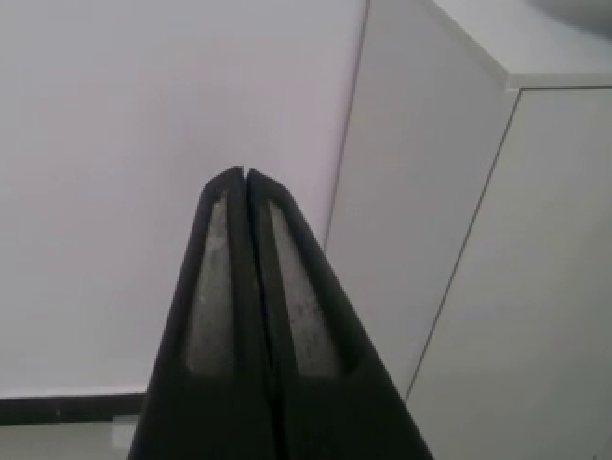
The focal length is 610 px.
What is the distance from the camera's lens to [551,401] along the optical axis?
0.722 metres

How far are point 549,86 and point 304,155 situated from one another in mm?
411

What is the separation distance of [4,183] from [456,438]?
629mm

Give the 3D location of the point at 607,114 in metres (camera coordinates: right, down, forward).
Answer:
(0.202, -0.079, 0.458)

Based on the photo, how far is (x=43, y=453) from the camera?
1.033 m

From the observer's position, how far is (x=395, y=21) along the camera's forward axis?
62.5cm

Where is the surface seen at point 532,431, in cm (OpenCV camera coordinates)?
(25.5, 23.1, 76.4)

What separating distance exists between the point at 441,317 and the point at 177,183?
39.3 centimetres

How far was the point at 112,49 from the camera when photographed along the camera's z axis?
26.14 inches

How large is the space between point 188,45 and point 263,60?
9.0cm

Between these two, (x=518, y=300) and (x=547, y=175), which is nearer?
(x=547, y=175)

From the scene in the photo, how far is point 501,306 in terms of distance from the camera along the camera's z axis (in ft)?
1.890

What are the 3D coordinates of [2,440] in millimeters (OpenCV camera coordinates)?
(-546, 383, 1033)

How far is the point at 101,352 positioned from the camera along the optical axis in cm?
98.9

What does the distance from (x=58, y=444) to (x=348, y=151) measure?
29.17 inches

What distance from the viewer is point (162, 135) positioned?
0.748 m

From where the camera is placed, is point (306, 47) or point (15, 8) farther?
point (306, 47)

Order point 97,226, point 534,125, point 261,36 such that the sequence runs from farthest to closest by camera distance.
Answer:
point 97,226 > point 261,36 > point 534,125

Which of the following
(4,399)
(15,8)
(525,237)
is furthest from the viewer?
(4,399)

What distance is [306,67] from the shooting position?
0.732 metres

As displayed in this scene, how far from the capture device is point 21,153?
72.0 centimetres

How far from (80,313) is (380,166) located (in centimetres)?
53.0

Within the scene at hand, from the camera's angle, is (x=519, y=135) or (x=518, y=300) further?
(x=518, y=300)
